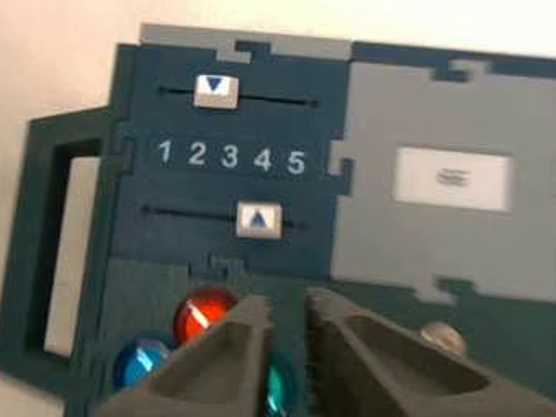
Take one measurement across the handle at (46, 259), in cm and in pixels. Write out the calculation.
Real span ≈ 12.5 cm
Opposite edges: (28, 383), (68, 113)
Span in the image = √((68 − 28)² + (383 − 113)²) = 273 px
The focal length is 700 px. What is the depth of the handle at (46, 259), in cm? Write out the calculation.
Distance from the camera = focal length × real span ÷ span in the image = 700 × 12.5 ÷ 273 = 32.1 cm
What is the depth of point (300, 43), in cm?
32.4
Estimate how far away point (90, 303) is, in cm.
31.3
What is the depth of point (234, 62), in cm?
32.5
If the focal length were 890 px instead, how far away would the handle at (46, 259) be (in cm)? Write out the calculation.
Distance from the camera = focal length × real span ÷ span in the image = 890 × 12.5 ÷ 273 = 40.8 cm
